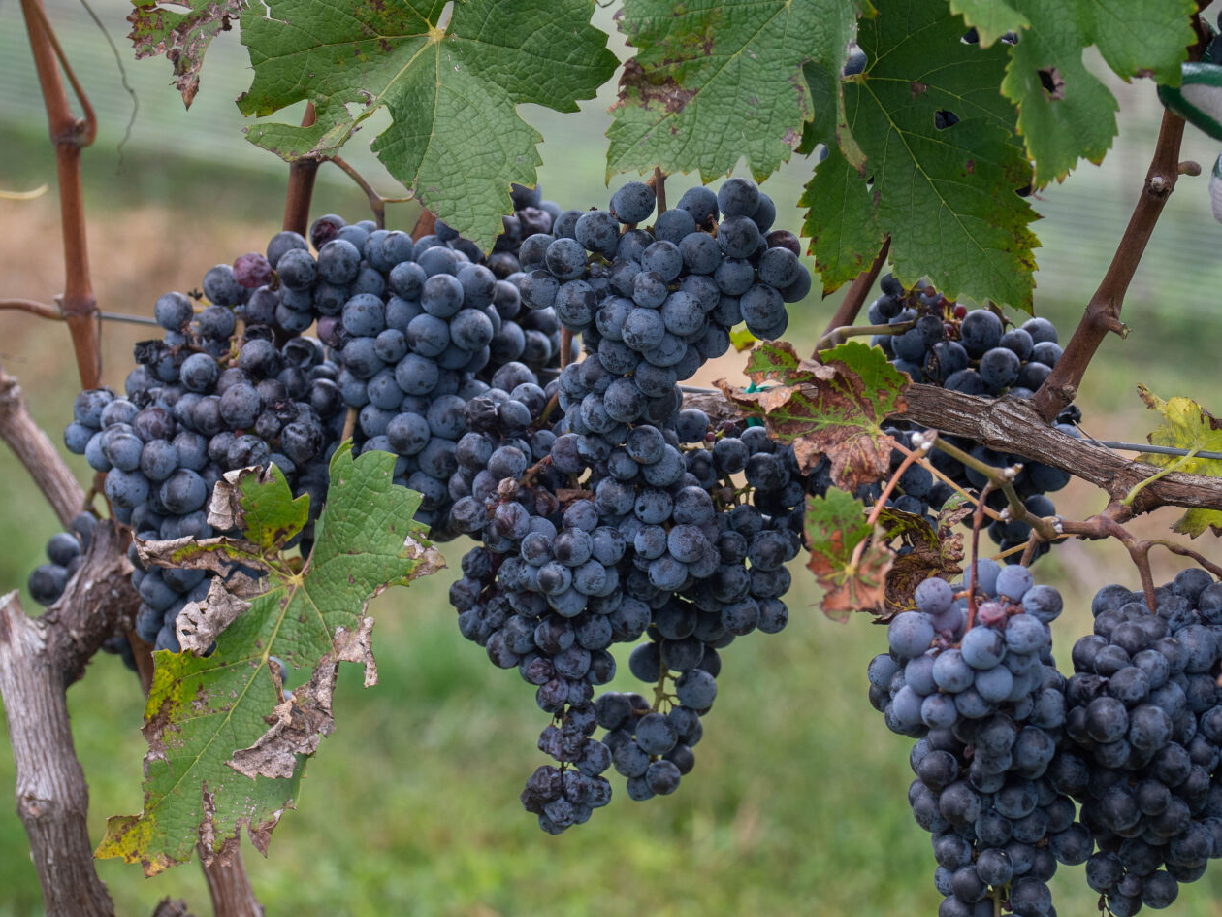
> Guess how far the green grape leaf seen at [270, 665] is from the lens. [metres] Just the number.
0.755
> Depth of the fruit-laden branch seen at [1168, 488] from the viewer, in metres? Just the number.
0.730
> Can you tell how far the grape cluster seen at [628, 486] is from the camera, in metres? Just the number.
0.742
> Give me the range from the camera to the point at [192, 364]. [metres] Just the number.
0.790
> what is distance between the fruit-laden branch seen at [1168, 488] and the green grape leaf seen at [270, 665]
[metres] Just the number.
0.338
